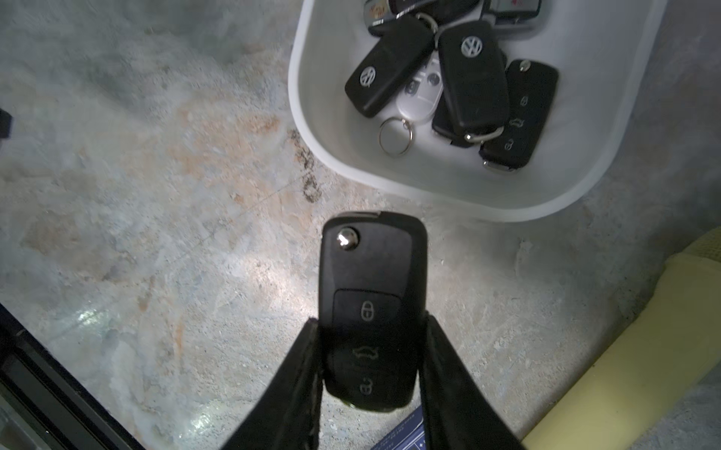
| point x=657, y=131 z distance from camera | 7.0 inches |
| point x=417, y=285 camera range | 3.1 inches |
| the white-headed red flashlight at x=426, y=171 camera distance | Not in frame |
